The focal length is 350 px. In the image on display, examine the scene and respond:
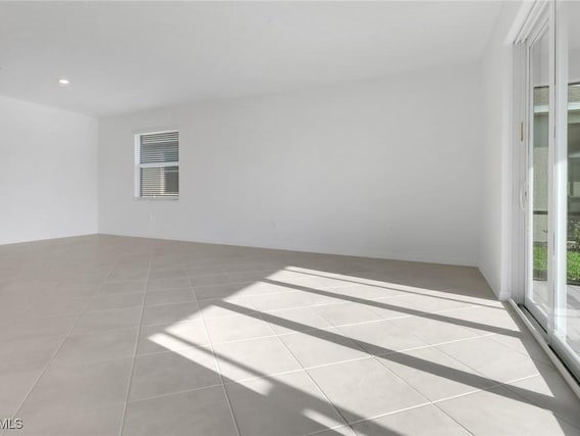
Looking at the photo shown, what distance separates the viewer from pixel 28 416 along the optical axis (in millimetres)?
1369

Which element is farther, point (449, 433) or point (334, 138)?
point (334, 138)

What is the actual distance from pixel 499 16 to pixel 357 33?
1.28 metres

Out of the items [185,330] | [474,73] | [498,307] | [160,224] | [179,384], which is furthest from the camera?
[160,224]

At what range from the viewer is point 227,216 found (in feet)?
20.2

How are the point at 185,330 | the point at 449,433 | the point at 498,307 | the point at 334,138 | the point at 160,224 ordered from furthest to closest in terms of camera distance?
the point at 160,224, the point at 334,138, the point at 498,307, the point at 185,330, the point at 449,433

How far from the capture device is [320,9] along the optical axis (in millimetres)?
3171

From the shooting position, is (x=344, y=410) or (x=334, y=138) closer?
(x=344, y=410)

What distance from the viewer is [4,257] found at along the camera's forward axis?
4.74 meters

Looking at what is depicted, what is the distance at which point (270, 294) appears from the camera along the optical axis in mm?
3156

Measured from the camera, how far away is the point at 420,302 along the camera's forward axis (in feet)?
9.60

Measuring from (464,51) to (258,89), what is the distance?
113 inches

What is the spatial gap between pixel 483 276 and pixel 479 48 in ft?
8.43

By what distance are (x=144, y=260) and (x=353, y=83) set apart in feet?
12.8

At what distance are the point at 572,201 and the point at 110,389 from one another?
8.08 ft

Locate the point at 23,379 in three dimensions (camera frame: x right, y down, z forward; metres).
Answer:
(-1.29, 0.78, 1.64)

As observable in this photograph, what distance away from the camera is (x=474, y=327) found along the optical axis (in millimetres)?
2370

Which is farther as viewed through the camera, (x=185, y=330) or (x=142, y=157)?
(x=142, y=157)

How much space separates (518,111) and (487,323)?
1684 mm

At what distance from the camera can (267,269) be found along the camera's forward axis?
4.23 metres

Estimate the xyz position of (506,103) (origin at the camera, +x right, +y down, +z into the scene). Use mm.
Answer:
(1760, -931, 2896)

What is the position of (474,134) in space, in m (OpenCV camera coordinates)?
(2.30, -1.04, 4.41)

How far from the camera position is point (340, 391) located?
1577 mm
